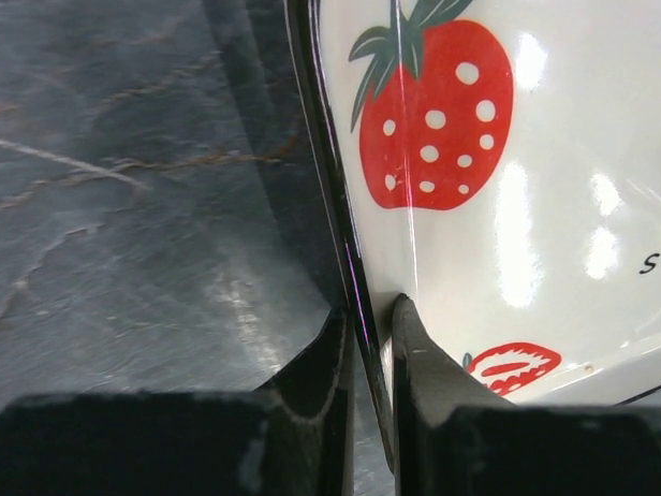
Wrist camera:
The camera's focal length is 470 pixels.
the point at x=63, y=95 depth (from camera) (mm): 93
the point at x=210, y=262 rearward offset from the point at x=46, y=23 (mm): 41
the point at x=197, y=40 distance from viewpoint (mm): 92
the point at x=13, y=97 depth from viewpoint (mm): 91
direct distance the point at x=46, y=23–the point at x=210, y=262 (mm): 62
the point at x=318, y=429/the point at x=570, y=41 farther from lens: point at x=570, y=41
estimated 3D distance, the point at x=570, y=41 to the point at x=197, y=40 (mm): 86
